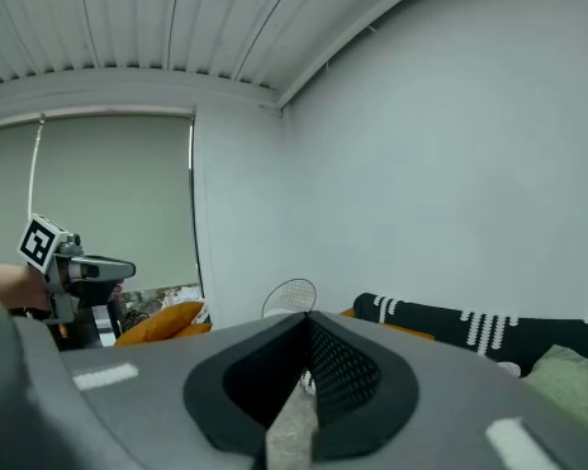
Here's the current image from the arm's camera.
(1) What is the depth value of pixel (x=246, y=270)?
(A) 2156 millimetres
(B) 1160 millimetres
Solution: (A)
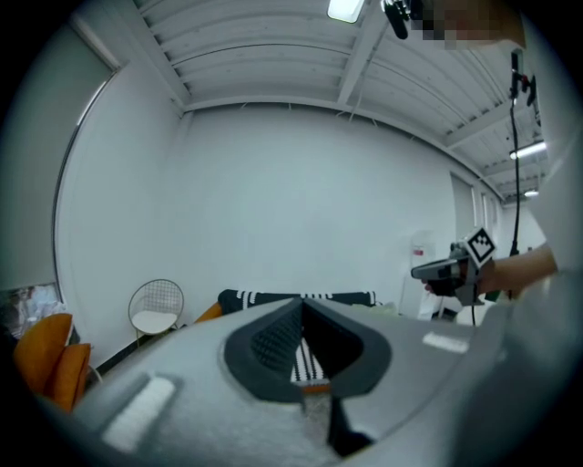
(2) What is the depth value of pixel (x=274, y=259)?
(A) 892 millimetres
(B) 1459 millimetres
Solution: (B)
